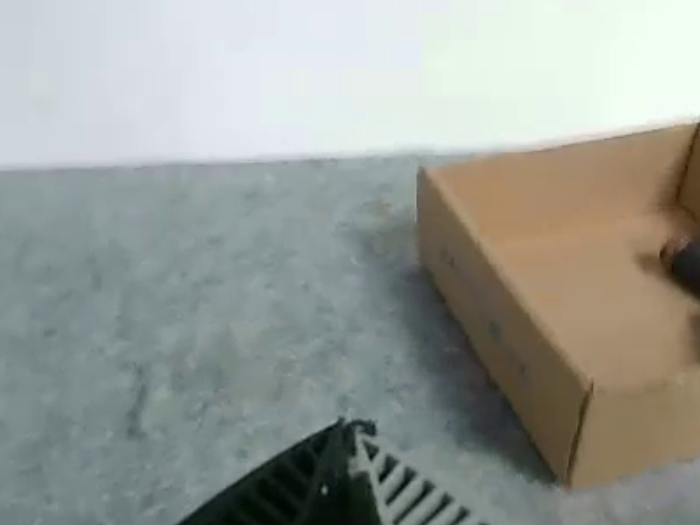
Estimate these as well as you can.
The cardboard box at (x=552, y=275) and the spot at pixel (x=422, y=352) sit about 7.8 cm from each other.
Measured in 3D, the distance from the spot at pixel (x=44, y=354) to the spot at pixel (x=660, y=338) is 25.6 cm.
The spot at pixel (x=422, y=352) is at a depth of 32.2 cm.
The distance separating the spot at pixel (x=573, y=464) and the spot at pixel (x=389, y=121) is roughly 26.6 cm.
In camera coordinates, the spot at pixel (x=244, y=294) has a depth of 36.4 cm.
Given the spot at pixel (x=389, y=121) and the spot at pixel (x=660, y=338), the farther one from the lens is the spot at pixel (x=389, y=121).
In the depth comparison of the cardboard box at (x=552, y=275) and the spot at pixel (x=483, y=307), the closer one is the spot at pixel (x=483, y=307).
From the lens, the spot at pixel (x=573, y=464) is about 24.8 cm away.
